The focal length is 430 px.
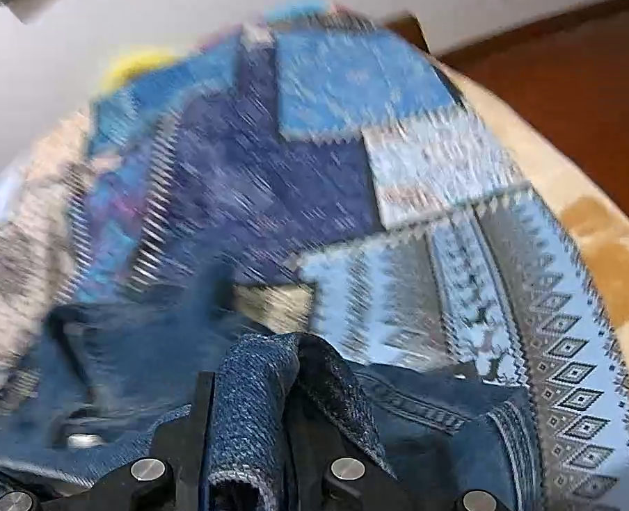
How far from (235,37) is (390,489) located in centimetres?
58.4

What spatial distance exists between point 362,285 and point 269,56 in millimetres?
348

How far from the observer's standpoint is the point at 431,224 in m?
0.280

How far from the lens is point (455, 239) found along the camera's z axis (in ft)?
0.844

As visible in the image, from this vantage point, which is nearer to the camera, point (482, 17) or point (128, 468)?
point (128, 468)

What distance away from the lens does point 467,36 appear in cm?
127.5

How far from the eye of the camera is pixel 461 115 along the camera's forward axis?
0.378 metres

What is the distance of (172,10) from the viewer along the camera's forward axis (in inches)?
41.97

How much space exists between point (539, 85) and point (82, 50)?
1395 millimetres

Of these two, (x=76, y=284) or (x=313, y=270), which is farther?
(x=76, y=284)

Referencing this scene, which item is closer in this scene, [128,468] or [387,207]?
[128,468]

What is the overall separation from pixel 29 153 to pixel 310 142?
47.2cm

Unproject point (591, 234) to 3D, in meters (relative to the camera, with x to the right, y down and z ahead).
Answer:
(0.161, -0.014, 0.210)

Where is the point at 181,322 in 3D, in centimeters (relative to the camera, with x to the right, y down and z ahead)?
(-7.7, 3.9, 24.0)

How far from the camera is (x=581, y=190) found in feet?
0.797

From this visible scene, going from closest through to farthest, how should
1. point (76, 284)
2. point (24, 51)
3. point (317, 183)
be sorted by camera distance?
point (317, 183) → point (76, 284) → point (24, 51)

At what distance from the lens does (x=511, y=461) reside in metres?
0.147

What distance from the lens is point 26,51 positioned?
1.009 m

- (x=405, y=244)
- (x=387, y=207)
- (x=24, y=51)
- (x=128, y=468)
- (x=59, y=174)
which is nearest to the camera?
(x=128, y=468)

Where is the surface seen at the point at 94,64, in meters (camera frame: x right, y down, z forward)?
(-0.655, -0.613, 1.116)

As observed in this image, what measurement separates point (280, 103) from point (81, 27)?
1009 millimetres

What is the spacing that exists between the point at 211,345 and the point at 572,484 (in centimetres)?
19.4

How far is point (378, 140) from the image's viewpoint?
0.389 metres
